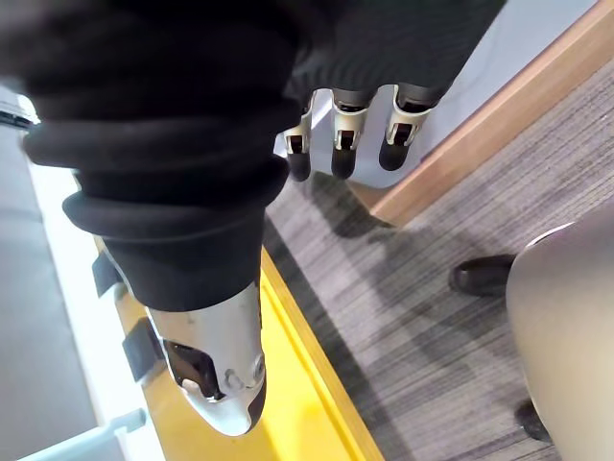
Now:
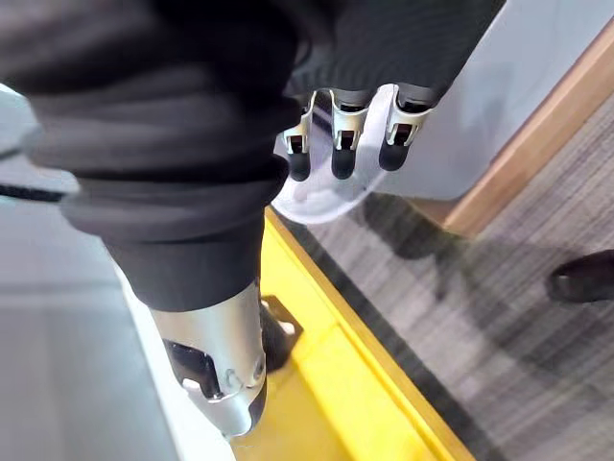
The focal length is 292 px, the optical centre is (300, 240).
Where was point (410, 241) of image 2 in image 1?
[347, 221]
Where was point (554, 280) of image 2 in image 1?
[457, 274]
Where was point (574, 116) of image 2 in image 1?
[504, 131]
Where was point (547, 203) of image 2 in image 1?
[466, 205]
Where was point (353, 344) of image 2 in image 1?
[274, 307]
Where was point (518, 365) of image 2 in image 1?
[413, 341]
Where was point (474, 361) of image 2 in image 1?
[379, 333]
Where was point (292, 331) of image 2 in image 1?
hidden
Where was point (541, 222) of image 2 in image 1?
[458, 222]
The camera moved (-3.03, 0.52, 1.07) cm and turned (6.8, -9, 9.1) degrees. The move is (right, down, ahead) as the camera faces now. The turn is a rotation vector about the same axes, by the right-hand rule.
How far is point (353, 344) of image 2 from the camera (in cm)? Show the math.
In image 1: (274, 307)
Lens distortion: small
Corrected for the turn = (274, 307) rotated by (-6.8, 9, -9.1) degrees = (334, 344)
Disparity in x = 334 - 353 = -19 px
Pixels from centre = 334 - 300 = 34 px
Depth = (focal length * move right - pixels from centre * move ahead) / disparity = (292 * (-3.03) - 34 * 1.07) / (-19) = (-884.76 - 36.38) / (-19) = -921.14 / (-19) = 48.5 cm
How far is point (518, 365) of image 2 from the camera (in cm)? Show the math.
In image 1: (413, 341)
Lens distortion: small
Corrected for the turn = (413, 341) rotated by (-6.8, 9, -9.1) degrees = (497, 366)
Disparity in x = 497 - 518 = -21 px
Pixels from centre = 497 - 300 = 197 px
Depth = (focal length * move right - pixels from centre * move ahead) / disparity = (292 * (-3.03) - 197 * 1.07) / (-21) = (-884.76 - 210.79) / (-21) = -1095.55 / (-21) = 52.2 cm
